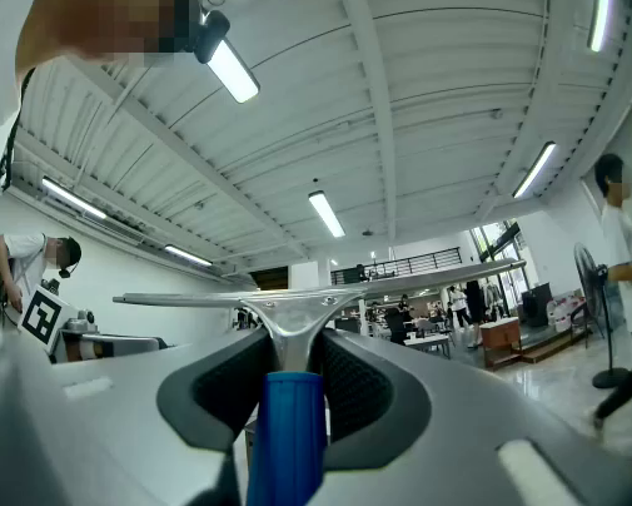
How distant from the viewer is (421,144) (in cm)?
184.5

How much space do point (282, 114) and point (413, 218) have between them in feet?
9.862

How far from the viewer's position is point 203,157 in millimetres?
1773

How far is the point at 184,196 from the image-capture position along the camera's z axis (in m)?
2.349

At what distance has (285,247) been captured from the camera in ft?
14.428

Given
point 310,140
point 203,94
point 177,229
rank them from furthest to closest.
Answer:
point 177,229, point 310,140, point 203,94

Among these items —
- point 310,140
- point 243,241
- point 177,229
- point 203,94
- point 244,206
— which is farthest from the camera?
point 243,241

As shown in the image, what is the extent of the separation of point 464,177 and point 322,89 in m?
2.445

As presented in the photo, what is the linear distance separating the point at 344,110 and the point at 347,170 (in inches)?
31.66

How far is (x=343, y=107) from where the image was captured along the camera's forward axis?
4.705 feet

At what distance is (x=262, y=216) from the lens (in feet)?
9.451

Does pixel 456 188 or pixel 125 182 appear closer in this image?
pixel 125 182

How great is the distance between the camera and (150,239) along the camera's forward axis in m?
3.513

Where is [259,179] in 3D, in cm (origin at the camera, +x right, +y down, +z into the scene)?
(-71.0, -93.4, 223.6)

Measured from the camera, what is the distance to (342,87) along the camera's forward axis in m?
1.257

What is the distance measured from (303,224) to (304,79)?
7.826ft

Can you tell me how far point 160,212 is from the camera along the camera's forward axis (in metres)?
2.629

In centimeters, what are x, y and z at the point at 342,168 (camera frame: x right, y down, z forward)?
(33.1, -102.1, 217.0)

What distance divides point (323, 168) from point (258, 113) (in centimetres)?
98.8

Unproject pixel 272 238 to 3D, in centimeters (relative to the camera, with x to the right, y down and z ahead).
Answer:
(-91.4, -29.9, 387.1)

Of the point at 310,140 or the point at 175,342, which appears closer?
the point at 310,140

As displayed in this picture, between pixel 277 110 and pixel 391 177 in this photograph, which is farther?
pixel 391 177

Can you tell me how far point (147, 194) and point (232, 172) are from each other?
156.3cm
